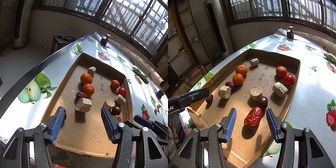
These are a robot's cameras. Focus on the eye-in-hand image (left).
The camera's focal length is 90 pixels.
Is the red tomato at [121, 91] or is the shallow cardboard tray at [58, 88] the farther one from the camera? the red tomato
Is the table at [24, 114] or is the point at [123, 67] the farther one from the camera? the point at [123, 67]
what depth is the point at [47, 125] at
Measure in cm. 7.4 centimeters
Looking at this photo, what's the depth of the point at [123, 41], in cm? 111.9 centimeters
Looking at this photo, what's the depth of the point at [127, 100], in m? 0.250 meters
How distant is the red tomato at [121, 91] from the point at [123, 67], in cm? 26.3 centimeters
